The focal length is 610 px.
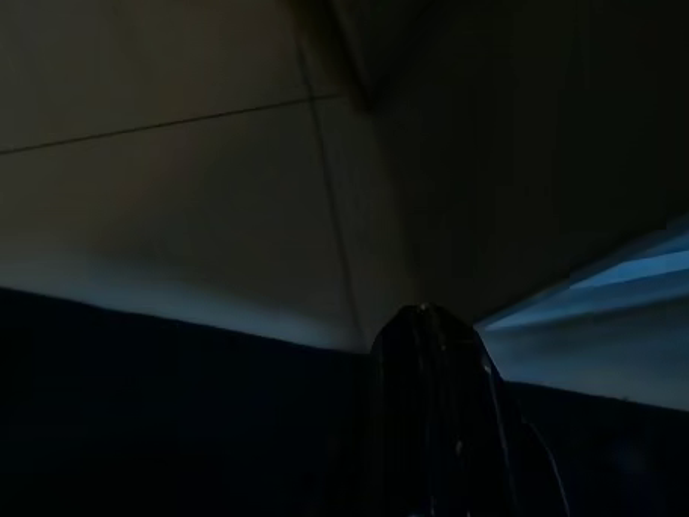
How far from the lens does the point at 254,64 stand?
758 mm

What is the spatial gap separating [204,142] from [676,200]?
635mm

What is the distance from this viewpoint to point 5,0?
0.787 meters

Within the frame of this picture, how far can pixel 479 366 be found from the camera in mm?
82

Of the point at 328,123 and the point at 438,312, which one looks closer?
the point at 438,312

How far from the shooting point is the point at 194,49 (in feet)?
2.514

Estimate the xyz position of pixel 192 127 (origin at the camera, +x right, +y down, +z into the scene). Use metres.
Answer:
(-0.181, -0.156, 0.744)

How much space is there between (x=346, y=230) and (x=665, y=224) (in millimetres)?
524

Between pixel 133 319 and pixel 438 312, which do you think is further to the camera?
pixel 133 319

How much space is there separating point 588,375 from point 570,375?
0.020 meters

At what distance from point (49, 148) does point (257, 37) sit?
284mm

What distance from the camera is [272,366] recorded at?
2.146 ft

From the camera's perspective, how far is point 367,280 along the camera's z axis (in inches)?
26.72

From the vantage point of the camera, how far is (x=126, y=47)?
30.30 inches

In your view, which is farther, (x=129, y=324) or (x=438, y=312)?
(x=129, y=324)

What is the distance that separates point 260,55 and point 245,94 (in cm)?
5.5

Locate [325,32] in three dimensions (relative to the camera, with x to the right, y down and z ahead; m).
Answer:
(-0.016, -0.200, 0.545)

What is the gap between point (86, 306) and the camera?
0.678 metres

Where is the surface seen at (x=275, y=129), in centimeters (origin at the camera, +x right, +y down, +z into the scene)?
(-8.1, -15.4, 73.5)

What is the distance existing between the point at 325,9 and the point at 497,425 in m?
0.488

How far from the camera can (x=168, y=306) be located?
2.221 feet
